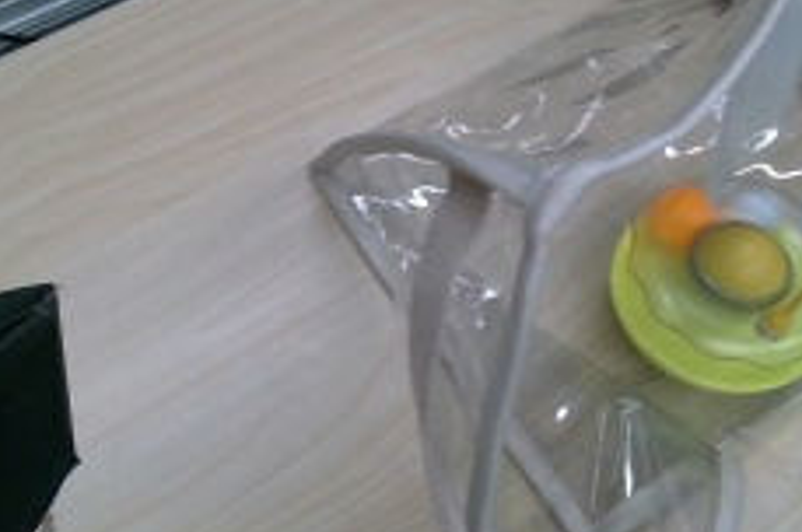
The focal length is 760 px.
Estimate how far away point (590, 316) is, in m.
0.33
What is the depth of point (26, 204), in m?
0.35
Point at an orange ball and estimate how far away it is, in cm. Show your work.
Location: (677, 211)
Edge pixels: (657, 196), (699, 233)
Size in the image = sqrt((699 - 657)**2 + (233 - 196)**2) = 56 px
Physical size ~ 2.3 cm
Distance = focal length * physical size / size in the image = 760 * 2.3 / 56 = 31.2 cm
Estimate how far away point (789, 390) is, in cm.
32.5
